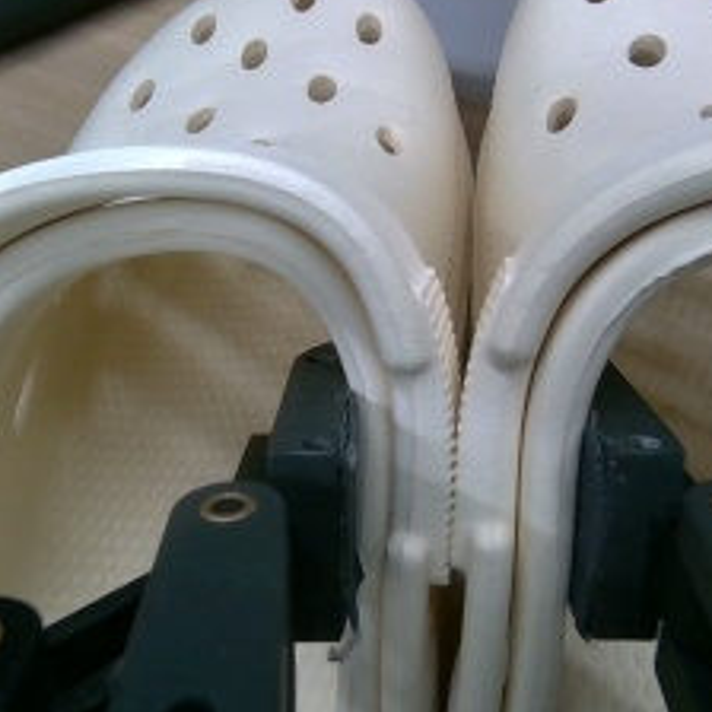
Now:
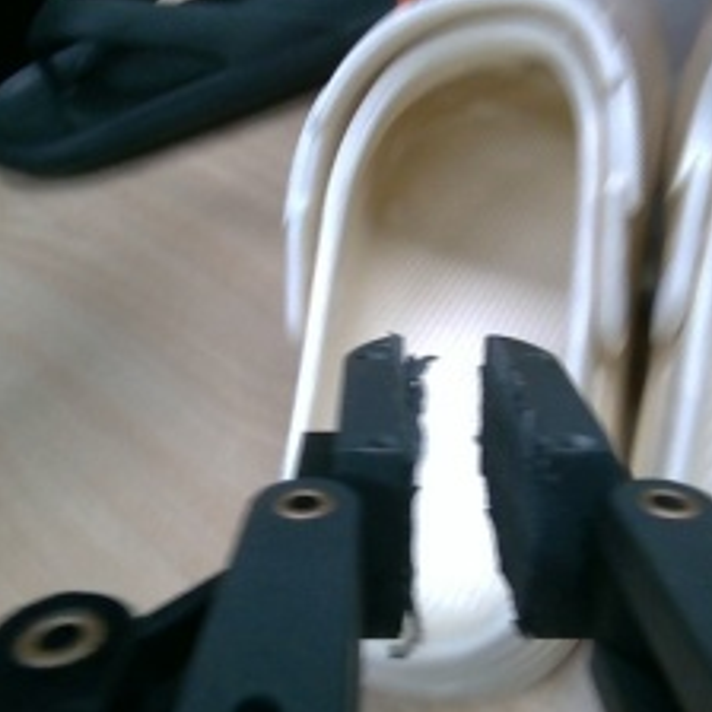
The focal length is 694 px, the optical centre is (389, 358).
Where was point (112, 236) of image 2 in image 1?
[18, 131]
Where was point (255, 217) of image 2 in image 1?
hidden
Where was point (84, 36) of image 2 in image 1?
out of view
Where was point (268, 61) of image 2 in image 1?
out of view
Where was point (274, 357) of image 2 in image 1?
hidden
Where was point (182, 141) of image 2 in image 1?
[85, 17]
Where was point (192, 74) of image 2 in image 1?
out of view
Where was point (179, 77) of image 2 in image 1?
out of view
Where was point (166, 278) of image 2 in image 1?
hidden
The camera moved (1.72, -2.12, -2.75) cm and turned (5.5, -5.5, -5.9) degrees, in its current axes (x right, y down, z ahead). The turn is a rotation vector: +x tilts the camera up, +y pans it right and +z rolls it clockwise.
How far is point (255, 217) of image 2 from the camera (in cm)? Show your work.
In image 1: hidden, so can't triangulate
Depth by eye ≈ 31.8 cm
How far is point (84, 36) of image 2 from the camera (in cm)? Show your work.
In image 1: out of view, so can't triangulate
Depth by eye ≈ 35.6 cm
